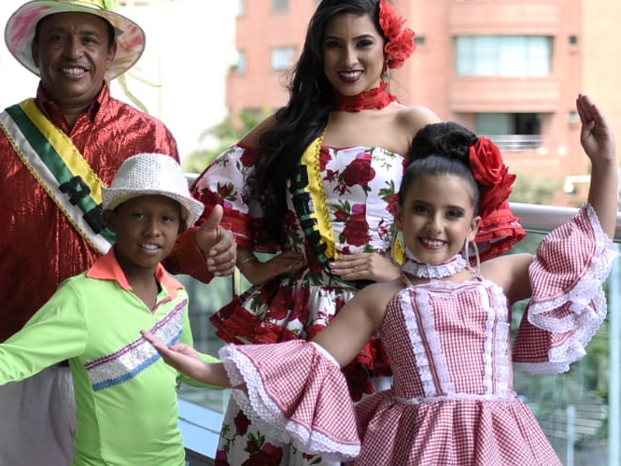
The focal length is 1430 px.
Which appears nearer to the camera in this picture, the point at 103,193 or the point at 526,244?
the point at 103,193

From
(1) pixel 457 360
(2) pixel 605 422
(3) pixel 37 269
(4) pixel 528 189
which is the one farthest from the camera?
(4) pixel 528 189

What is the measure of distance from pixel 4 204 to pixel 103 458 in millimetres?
511

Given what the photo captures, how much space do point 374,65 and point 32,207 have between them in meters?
0.62

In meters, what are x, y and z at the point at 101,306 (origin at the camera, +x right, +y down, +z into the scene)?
(-0.31, 0.11, 2.13)

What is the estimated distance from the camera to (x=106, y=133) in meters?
2.42

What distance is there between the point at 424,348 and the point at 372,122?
48 centimetres

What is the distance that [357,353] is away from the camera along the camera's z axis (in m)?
2.12

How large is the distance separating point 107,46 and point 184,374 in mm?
622

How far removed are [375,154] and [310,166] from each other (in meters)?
0.11

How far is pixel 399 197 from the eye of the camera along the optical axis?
6.92 ft

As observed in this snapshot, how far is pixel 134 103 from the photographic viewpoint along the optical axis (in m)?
2.65

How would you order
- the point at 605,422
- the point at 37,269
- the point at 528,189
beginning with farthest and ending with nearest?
the point at 528,189, the point at 605,422, the point at 37,269

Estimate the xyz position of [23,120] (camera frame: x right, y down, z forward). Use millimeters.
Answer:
(-487, -190, 2416)

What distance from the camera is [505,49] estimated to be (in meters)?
49.1

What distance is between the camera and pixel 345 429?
2.04 m

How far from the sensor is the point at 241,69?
54894mm

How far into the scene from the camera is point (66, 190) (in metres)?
2.37

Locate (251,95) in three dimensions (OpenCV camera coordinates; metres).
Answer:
(-2.23, -5.21, 54.32)

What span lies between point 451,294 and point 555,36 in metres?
47.9

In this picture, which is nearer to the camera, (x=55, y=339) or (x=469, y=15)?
(x=55, y=339)

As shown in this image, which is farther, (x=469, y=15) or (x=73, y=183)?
(x=469, y=15)

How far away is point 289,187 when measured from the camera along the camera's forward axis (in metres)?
2.39
